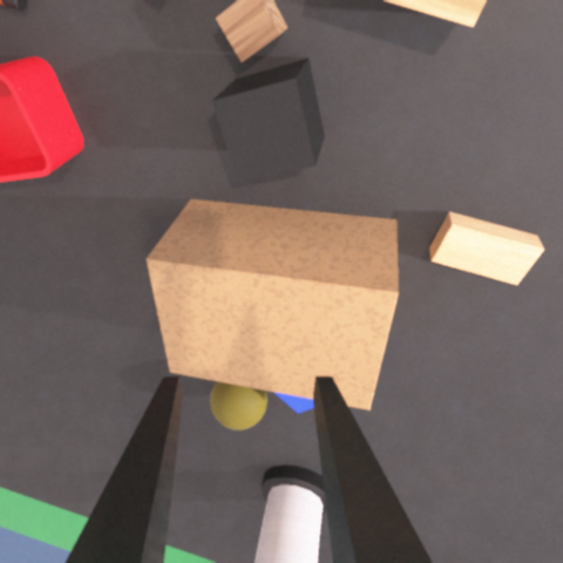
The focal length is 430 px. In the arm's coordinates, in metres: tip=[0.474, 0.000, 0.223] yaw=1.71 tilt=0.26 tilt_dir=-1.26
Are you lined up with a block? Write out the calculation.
Block: pixel (271, 121)
Where the gripper would land: (332, 117)
Error right in the image ≈ -0.029 m
Error up in the image ≈ 0.010 m
Image right, in the arm's axes = (cos(yaw), sin(yaw)) = (cos(1.71), sin(1.71)) = (-0.139, 0.990)
Image up, in the arm's axes = (-sin(yaw), cos(yaw)) = (-0.990, -0.139)
Move = error right * image right + error up * image up = -0.029 * (-0.139, 0.990) + 0.010 * (-0.990, -0.139) = (-0.006, -0.030) m
New position = tip + move = (0.474, 0.000) + (-0.006, -0.030) = (0.468, -0.030) m
Length of the move = sqrt((-0.006)^2 + (-0.030)^2) = 0.031 m
Lined up (within 0.02 m)? 0.031 >= 0.02, so no
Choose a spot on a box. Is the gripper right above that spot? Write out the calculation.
Box: pixel (276, 297)
Where the gripper would land: (332, 117)
Error right in the image ≈ -0.016 m
Error up in the image ≈ -0.084 m
Image right, in the arm's axes = (cos(yaw), sin(yaw)) = (cos(1.71), sin(1.71)) = (-0.139, 0.990)
Image up, in the arm's axes = (-sin(yaw), cos(yaw)) = (-0.990, -0.139)
Move = error right * image right + error up * image up = -0.016 * (-0.139, 0.990) + (-0.084) * (-0.990, -0.139) = (0.085, -0.004) m
New position = tip + move = (0.474, 0.000) + (0.085, -0.004) = (0.559, -0.004) m
Length of the move = sqrt(0.085^2 + (-0.004)^2) = 0.085 m
Lined up (within 0.02 m)? 0.085 >= 0.02, so no
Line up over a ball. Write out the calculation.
Ball: pixel (237, 405)
Where the gripper would land: (332, 117)
Error right in the image ≈ -0.054 m
Error up in the image ≈ -0.253 m
Image right, in the arm's axes = (cos(yaw), sin(yaw)) = (cos(1.71), sin(1.71)) = (-0.139, 0.990)
Image up, in the arm's axes = (-sin(yaw), cos(yaw)) = (-0.990, -0.139)
Move = error right * image right + error up * image up = -0.054 * (-0.139, 0.990) + (-0.253) * (-0.990, -0.139) = (0.258, -0.018) m
New position = tip + move = (0.474, 0.000) + (0.258, -0.018) = (0.732, -0.018) m
Length of the move = sqrt(0.258^2 + (-0.018)^2) = 0.259 m
Already lined up (within 0.02 m)? 0.259 >= 0.02, so no
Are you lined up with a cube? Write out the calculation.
Cube: pixel (251, 25)
Where the gripper would land: (332, 117)
Error right in the image ≈ -0.046 m
Error up in the image ≈ 0.052 m
Image right, in the arm's axes = (cos(yaw), sin(yaw)) = (cos(1.71), sin(1.71)) = (-0.139, 0.990)
Image up, in the arm's axes = (-sin(yaw), cos(yaw)) = (-0.990, -0.139)
Move = error right * image right + error up * image up = -0.046 * (-0.139, 0.990) + 0.052 * (-0.990, -0.139) = (-0.045, -0.053) m
New position = tip + move = (0.474, 0.000) + (-0.045, -0.053) = (0.429, -0.053) m
Length of the move = sqrt((-0.045)^2 + (-0.053)^2) = 0.070 m
Lined up (within 0.02 m)? 0.070 >= 0.02, so no
